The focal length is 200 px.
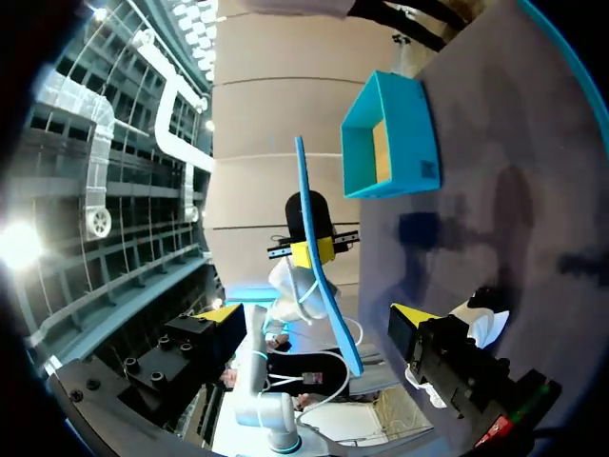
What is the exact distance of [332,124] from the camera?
174.6 centimetres

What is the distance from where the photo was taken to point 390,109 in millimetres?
361

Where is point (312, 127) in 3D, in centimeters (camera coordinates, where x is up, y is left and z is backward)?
(103.4, 4.8, -173.8)

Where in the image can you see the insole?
(303, 195)

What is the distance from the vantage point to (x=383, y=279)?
74.5cm

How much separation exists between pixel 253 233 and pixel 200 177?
5.90 meters

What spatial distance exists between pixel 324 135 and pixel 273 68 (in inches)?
34.46

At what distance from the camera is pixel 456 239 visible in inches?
14.06

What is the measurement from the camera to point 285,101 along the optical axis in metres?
1.57

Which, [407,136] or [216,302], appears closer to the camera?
[407,136]

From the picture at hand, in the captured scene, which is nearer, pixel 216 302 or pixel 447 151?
pixel 447 151

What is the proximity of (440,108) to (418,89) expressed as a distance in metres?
0.09

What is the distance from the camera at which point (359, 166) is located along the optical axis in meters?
0.73

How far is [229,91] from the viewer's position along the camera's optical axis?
4.654ft

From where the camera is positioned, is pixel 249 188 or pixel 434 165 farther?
pixel 249 188

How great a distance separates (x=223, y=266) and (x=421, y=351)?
1.99 metres

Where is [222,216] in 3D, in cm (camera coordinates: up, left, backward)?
(15.3, 82.0, -158.4)

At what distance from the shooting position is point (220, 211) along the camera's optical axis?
1590 millimetres
